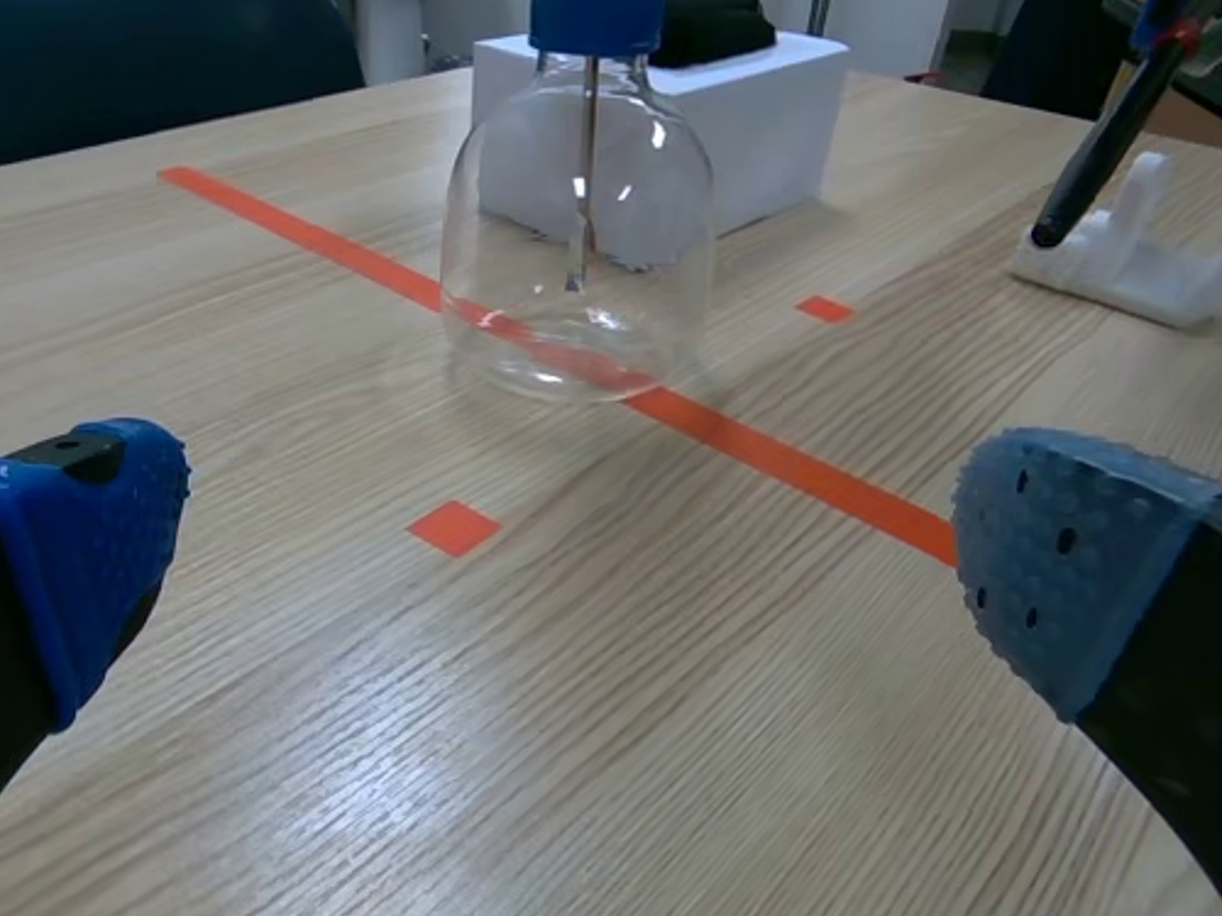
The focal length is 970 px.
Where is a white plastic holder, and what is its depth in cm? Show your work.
Pixel: (1108, 262)
Edge pixels: (1119, 307), (1167, 158)
Span in pixels = √((1167 − 1119)² + (307 − 158)²) = 157 px
Real span ≈ 6.3 cm
Depth = focal length × real span ÷ span in pixels = 970 × 6.3 ÷ 157 = 38.9 cm
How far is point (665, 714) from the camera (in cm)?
22.2
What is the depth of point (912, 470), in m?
0.307
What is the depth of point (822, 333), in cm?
38.3
